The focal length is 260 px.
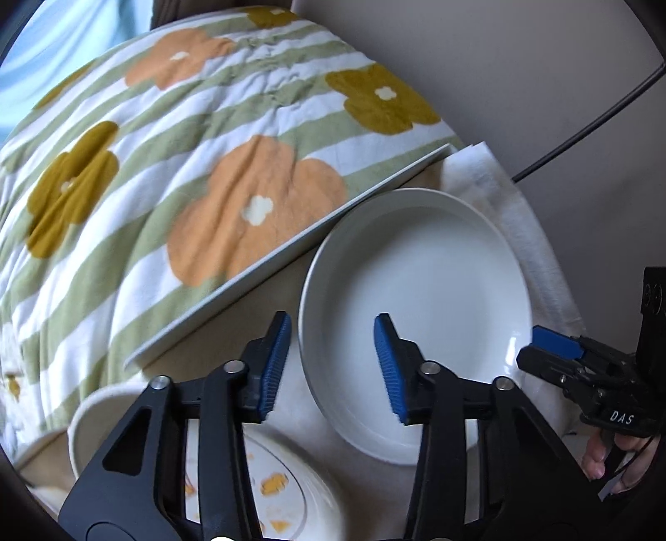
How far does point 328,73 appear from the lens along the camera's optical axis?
489 mm

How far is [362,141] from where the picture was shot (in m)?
0.441

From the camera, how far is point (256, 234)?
0.345 m

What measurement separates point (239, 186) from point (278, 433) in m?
0.334

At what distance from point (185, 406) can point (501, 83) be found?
771 mm

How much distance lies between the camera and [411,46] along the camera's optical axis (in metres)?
0.543

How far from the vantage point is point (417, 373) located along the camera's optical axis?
0.080 meters

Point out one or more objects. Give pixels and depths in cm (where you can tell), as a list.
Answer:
- off-white bowl (96,420)
- flower-patterned plate (283,487)
- plain white deep plate (421,291): 17.0 cm
- black cable (585,132)

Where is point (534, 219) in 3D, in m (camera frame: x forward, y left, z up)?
(0.150, -0.152, 0.027)

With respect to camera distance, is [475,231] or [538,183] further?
[538,183]

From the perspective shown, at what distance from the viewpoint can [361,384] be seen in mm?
138

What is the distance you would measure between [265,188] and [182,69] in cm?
40.6

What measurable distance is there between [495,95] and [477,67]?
3.44 inches

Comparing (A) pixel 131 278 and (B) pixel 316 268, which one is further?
(A) pixel 131 278

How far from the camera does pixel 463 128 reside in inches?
23.91

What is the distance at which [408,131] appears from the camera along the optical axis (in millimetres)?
479

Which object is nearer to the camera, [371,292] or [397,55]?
[371,292]

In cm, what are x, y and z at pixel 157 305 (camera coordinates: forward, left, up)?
(26.8, 22.6, -6.4)
